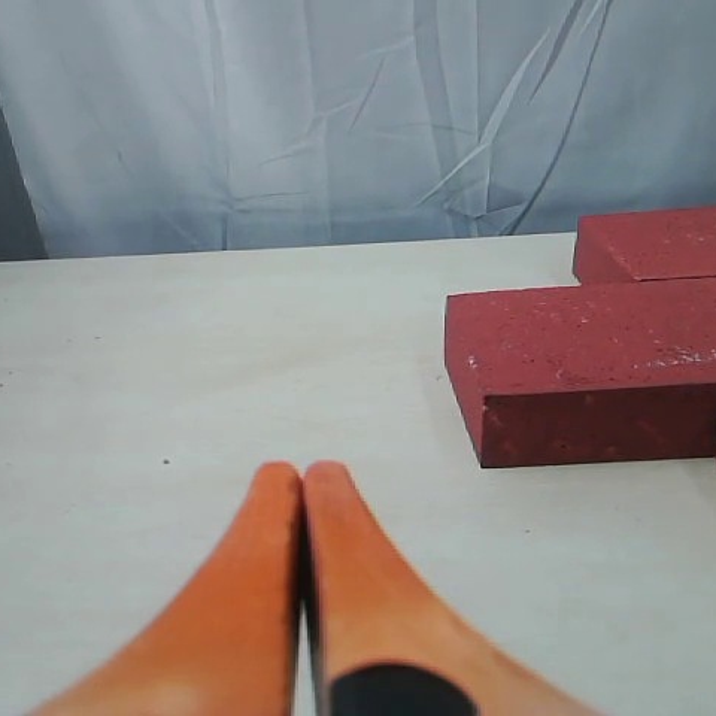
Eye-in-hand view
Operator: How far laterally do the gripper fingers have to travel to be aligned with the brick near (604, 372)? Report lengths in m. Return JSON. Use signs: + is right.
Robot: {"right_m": 0.164}
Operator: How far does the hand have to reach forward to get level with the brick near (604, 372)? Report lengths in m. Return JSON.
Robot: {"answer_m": 0.256}
